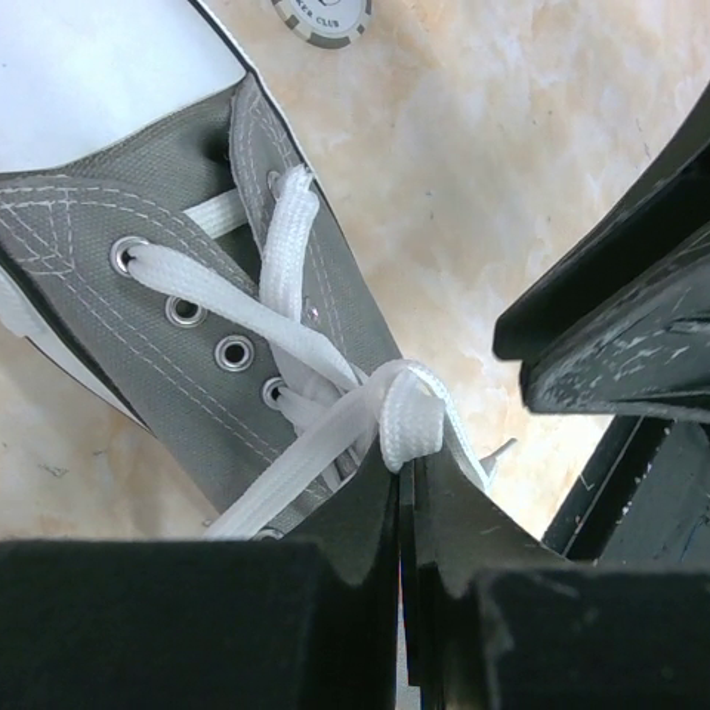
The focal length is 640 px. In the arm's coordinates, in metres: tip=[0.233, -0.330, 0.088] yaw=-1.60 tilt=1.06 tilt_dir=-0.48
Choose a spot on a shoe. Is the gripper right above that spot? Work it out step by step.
Shoe: at (120, 193)
Going straight down, the gripper lands at: (270, 420)
Error right in the picture ≈ -0.059 m
Error up in the picture ≈ 0.053 m
Picture right, in the arm's axes = (cos(yaw), sin(yaw)) = (cos(-1.60), sin(-1.60)) = (-0.029, -1.000)
Picture up, in the arm's axes = (-sin(yaw), cos(yaw)) = (1.000, -0.029)
Move = error right × picture right + error up × picture up = -0.059 × (-0.029, -1.000) + 0.053 × (1.000, -0.029) = (0.055, 0.057) m
New position = tip + move = (0.233, -0.330) + (0.055, 0.057) = (0.288, -0.273) m
Distance to move = √(0.055² + 0.057²) = 0.079 m
Lined up (within 0.02 m)? 0.079 ≥ 0.02, so no
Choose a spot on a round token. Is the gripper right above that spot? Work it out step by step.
Round token: at (342, 28)
Going straight down, the gripper lands at: (270, 420)
Error right in the picture ≈ 0.020 m
Error up in the picture ≈ 0.133 m
Picture right, in the arm's axes = (cos(yaw), sin(yaw)) = (cos(-1.60), sin(-1.60)) = (-0.029, -1.000)
Picture up, in the arm's axes = (-sin(yaw), cos(yaw)) = (1.000, -0.029)
Move = error right × picture right + error up × picture up = 0.020 × (-0.029, -1.000) + 0.133 × (1.000, -0.029) = (0.132, -0.024) m
New position = tip + move = (0.233, -0.330) + (0.132, -0.024) = (0.365, -0.354) m
Distance to move = √(0.132² + (-0.024)²) = 0.134 m
Lined up (within 0.02 m)? 0.134 ≥ 0.02, so no
